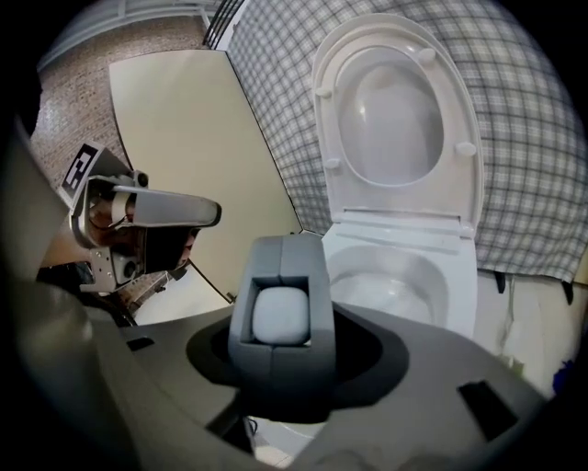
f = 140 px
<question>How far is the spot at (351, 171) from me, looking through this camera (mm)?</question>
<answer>Around 315 millimeters.</answer>
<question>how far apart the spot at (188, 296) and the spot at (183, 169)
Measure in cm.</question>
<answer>About 111.8 centimeters, straight-line.</answer>
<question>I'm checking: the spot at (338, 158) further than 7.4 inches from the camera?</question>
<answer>Yep.</answer>
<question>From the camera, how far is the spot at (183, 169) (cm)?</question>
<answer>Close to 61.5 centimeters.</answer>
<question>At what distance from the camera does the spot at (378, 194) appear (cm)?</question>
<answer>About 29.5 centimeters.</answer>
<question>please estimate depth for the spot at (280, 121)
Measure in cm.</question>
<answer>Somewhere near 71.8 centimeters.</answer>
